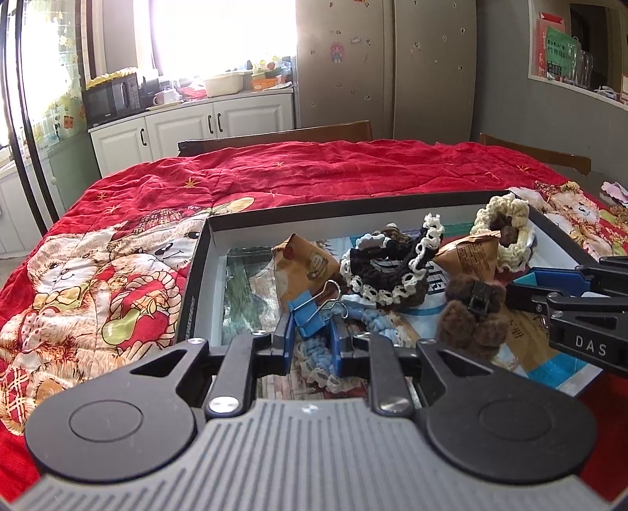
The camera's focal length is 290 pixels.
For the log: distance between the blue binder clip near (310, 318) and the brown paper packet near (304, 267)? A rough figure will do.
4 cm.
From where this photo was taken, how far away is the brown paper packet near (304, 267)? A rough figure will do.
18 cm.
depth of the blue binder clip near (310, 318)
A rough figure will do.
14 cm.
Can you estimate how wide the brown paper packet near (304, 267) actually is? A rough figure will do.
4 cm.
